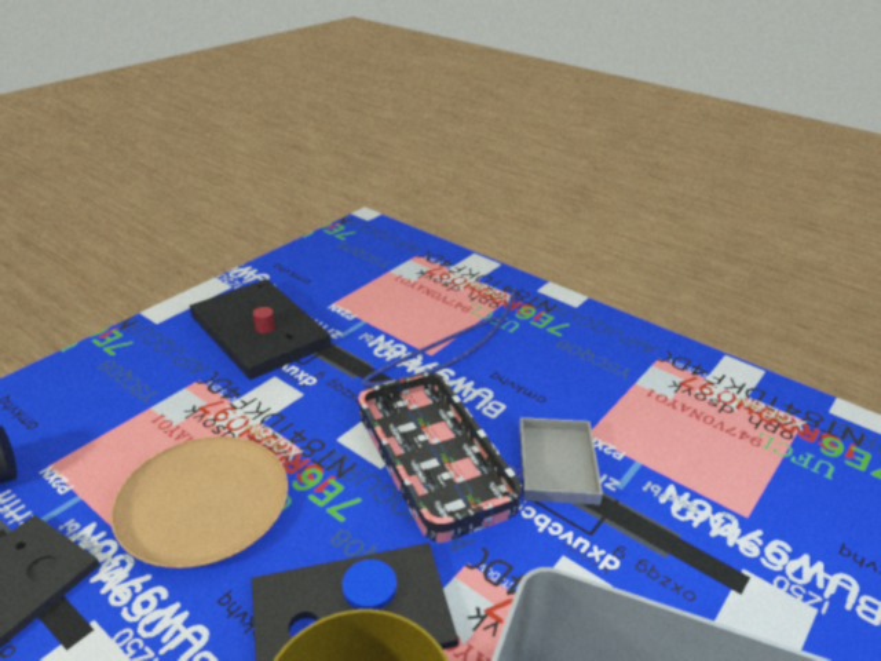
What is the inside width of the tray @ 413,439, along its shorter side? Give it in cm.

8.4

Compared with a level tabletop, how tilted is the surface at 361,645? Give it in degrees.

84

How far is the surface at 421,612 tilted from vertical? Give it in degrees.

90

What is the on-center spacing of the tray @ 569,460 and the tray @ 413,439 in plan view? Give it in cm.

12.0

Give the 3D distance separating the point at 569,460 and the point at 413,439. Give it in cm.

15.4

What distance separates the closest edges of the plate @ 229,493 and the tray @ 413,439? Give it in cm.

9.2

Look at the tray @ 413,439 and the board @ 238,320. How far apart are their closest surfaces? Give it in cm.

11.4

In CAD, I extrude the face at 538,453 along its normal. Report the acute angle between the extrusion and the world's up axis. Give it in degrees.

0

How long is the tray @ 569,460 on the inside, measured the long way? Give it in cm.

9.3

